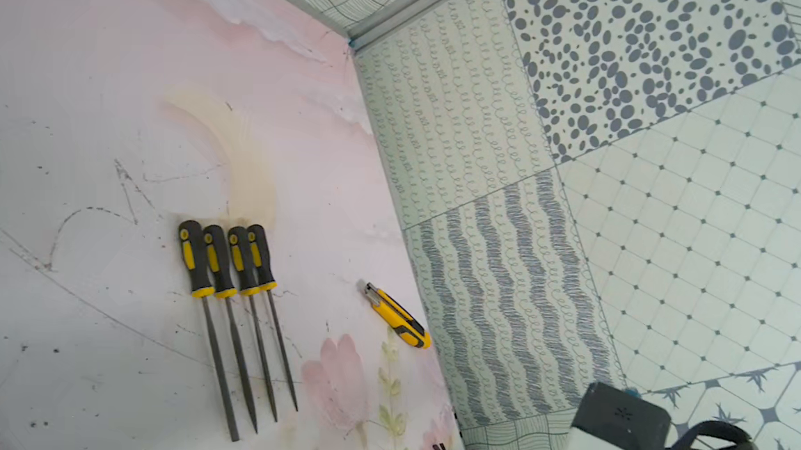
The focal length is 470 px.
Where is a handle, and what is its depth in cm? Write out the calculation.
Location: (191, 234)
Opposite edges: (187, 220), (202, 297)
Apparent size = sqrt((202 - 187)^2 + (297 - 220)^2) = 78 px
True size: about 6.3 cm
Depth = focal length * true size / apparent size = 470 * 6.3 / 78 = 38.0 cm
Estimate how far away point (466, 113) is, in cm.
80.9
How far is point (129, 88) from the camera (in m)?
0.40
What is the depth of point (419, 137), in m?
0.85
